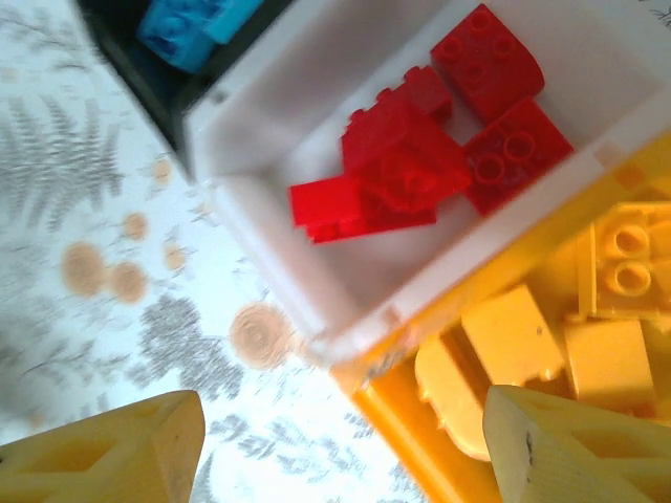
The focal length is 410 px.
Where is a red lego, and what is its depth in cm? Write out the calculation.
Pixel: (480, 58)
Endpoints: (453, 30), (518, 100)
Apparent span = √((518 - 453)² + (100 - 30)²) = 96 px
Physical span ≈ 4.5 cm
Distance from the camera = focal length × physical span / apparent span = 410 × 4.5 / 96 = 19.2 cm
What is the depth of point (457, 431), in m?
0.188
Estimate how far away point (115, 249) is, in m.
0.284
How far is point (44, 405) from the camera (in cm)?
31.2
